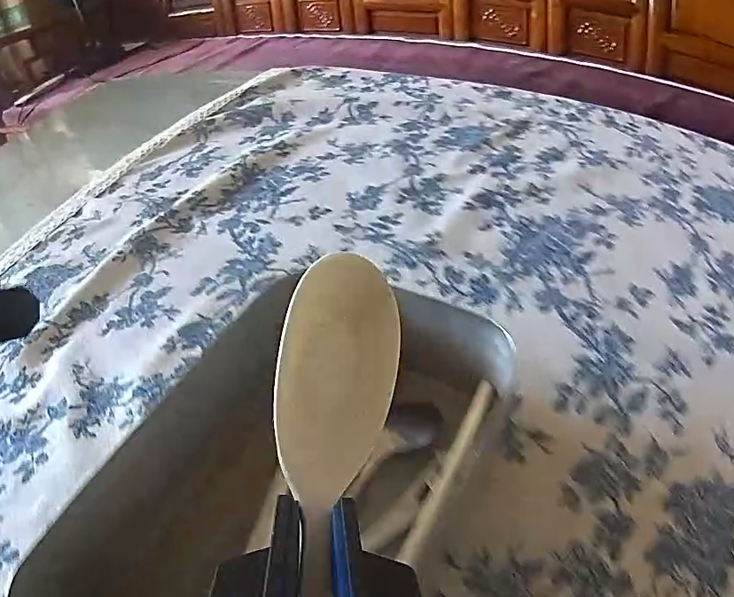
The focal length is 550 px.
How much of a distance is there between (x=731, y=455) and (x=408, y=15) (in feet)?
4.146

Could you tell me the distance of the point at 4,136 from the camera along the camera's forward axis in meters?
1.429

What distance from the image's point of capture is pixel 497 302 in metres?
0.315

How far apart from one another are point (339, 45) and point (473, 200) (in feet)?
3.178

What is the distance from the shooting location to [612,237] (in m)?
0.360

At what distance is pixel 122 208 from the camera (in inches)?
17.75

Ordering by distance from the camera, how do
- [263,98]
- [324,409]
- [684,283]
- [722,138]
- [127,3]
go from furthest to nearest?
[127,3] > [722,138] > [263,98] > [684,283] > [324,409]

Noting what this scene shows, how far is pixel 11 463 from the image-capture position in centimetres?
25.4

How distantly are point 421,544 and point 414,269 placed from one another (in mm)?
182

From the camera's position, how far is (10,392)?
297mm

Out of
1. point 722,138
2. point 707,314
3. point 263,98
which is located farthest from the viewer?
point 722,138

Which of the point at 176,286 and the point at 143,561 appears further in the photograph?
the point at 176,286

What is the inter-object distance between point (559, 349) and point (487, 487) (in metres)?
0.095

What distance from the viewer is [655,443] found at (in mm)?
235

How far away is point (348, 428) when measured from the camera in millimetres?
144

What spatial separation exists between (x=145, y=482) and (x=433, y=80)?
558mm

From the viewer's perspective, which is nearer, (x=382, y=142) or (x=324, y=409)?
(x=324, y=409)

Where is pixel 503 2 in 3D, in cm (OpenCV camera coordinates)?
(32.1, -68.4, 109.4)

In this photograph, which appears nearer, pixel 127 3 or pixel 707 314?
pixel 707 314

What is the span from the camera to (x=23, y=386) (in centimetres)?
29.9

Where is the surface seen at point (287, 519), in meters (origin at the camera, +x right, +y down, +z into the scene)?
(-0.016, 0.046, 0.107)

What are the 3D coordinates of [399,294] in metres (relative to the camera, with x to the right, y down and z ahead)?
(0.015, -0.002, 0.252)

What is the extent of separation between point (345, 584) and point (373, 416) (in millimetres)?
65
